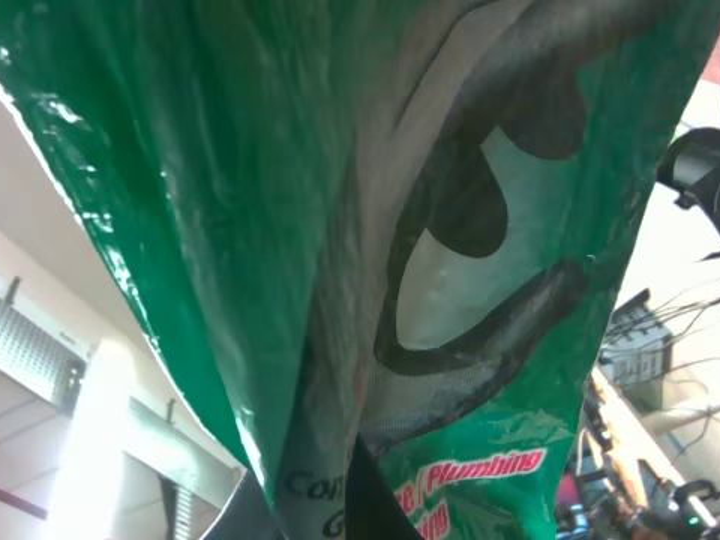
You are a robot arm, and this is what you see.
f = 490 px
Find the distance between the surface at 123,441 and the camera.

8.4 ft

Find the distance between the surface at 68,414 and the camera.

7.4 ft

Find the distance between the surface at 123,456 and the camera.

8.4 ft

Find the distance between the surface at 99,425 and the camera.

8.0 ft

